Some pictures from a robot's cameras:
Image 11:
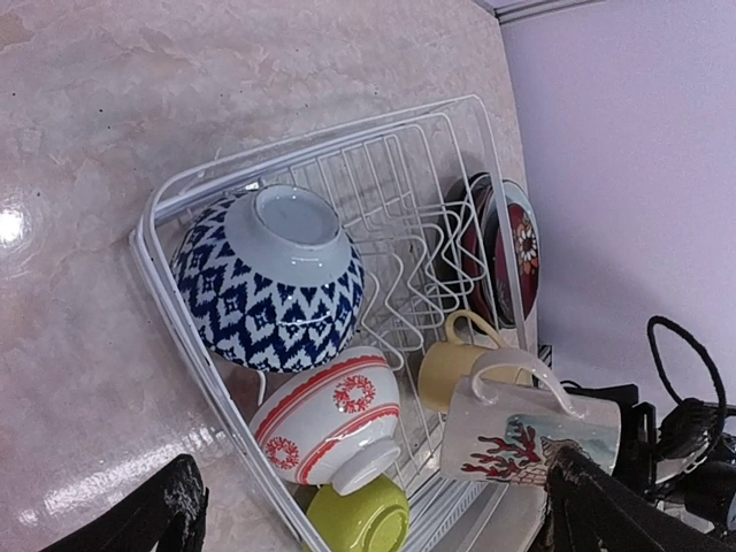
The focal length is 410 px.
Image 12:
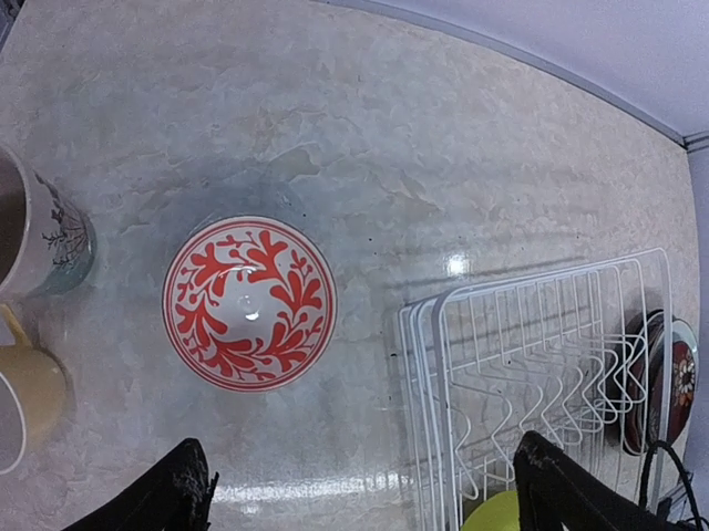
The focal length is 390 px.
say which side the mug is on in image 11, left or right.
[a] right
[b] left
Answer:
[a]
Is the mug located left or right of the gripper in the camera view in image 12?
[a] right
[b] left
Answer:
[b]
